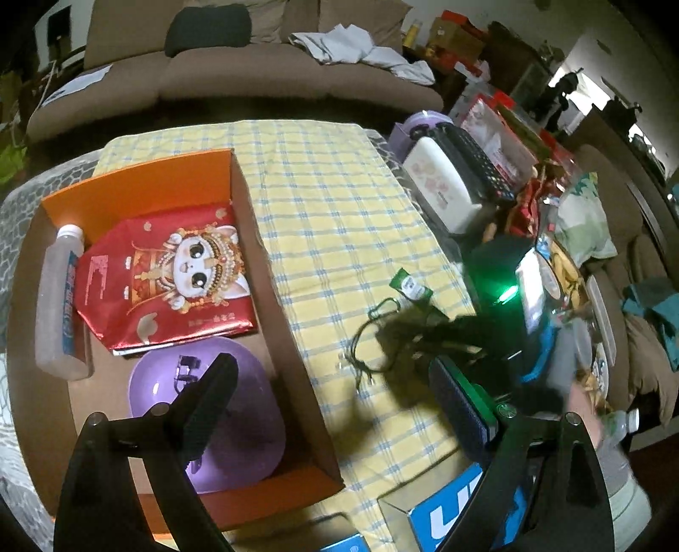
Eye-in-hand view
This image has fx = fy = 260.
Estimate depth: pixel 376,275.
32.4 cm.
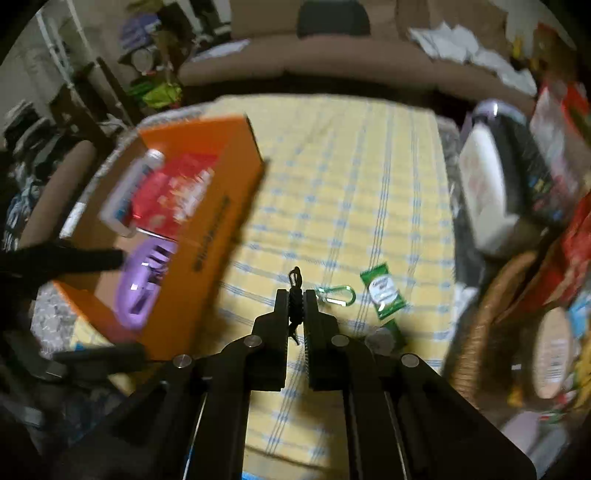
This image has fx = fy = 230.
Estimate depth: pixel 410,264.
23.6 cm.
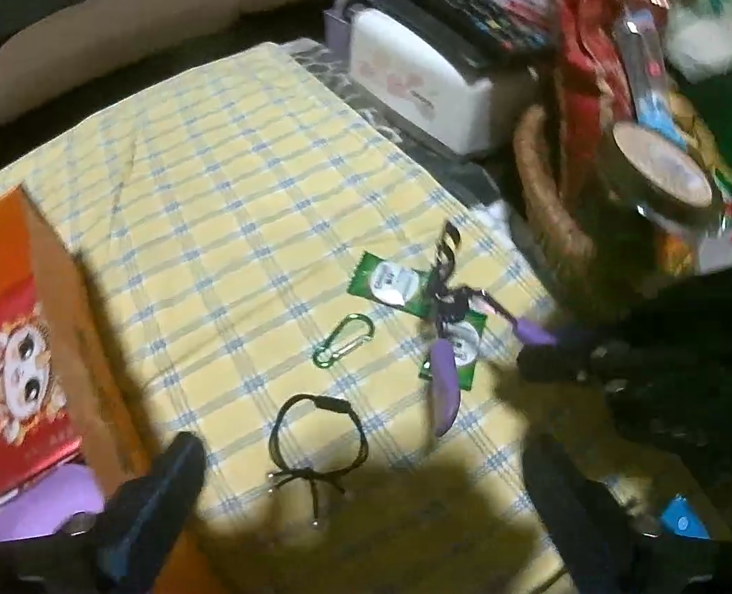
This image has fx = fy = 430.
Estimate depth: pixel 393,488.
22.0 cm.
